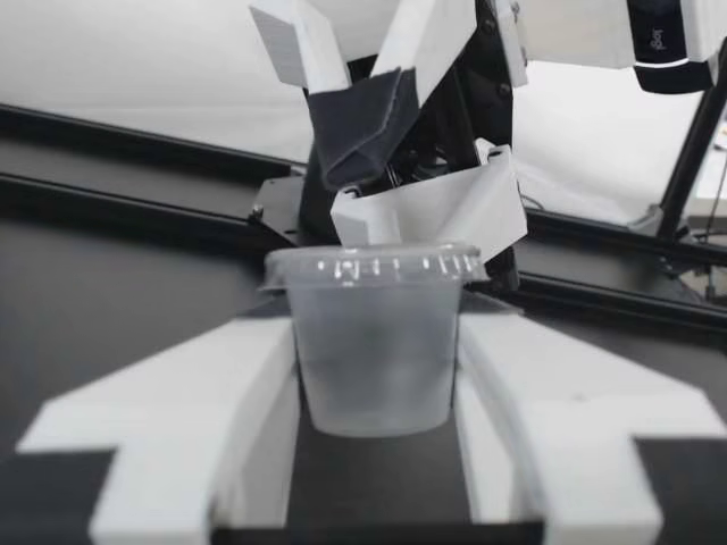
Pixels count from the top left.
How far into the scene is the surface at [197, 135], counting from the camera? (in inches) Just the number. 33.1
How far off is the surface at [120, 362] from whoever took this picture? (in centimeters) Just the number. 41.7
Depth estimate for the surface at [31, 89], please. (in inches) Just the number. 30.6
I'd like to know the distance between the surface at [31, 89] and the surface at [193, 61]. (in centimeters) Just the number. 17.4
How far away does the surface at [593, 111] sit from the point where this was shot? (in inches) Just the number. 31.5
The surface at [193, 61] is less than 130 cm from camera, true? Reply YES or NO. YES
